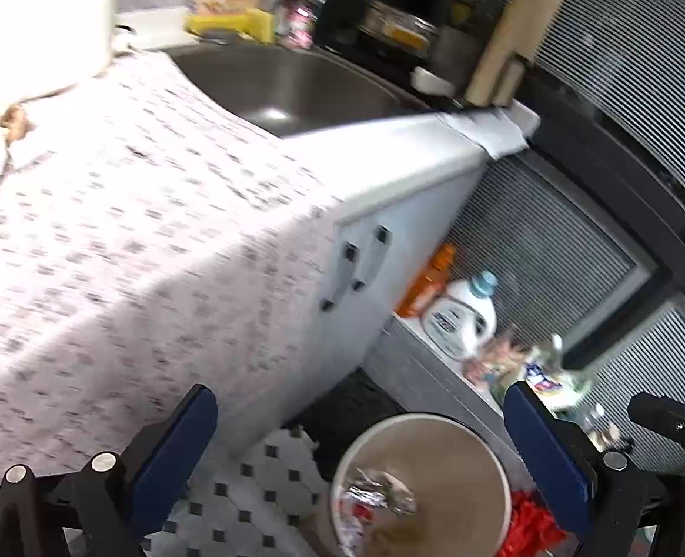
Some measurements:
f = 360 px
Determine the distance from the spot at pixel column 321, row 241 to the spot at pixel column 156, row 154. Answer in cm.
~16.8 centimetres
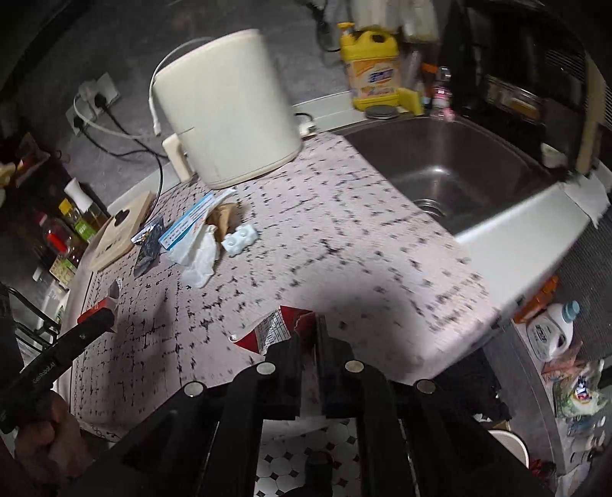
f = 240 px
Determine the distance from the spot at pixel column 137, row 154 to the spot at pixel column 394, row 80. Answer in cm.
~68.2 centimetres
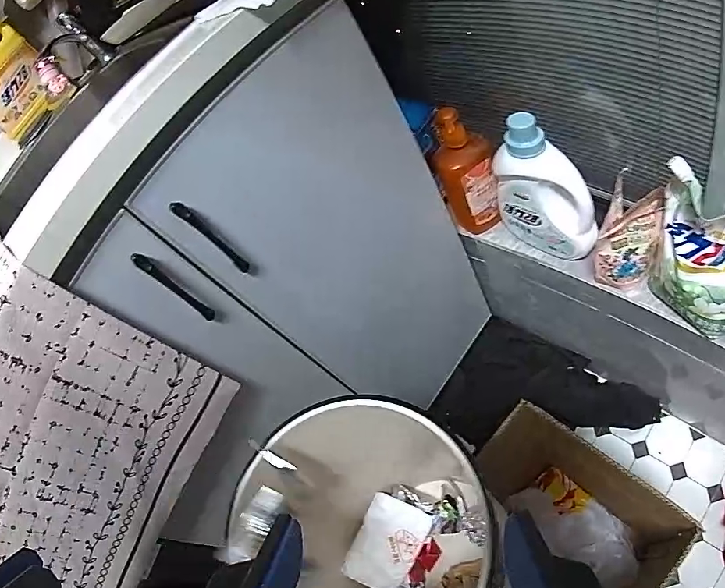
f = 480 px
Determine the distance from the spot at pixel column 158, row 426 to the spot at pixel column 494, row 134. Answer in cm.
~65.9 centimetres
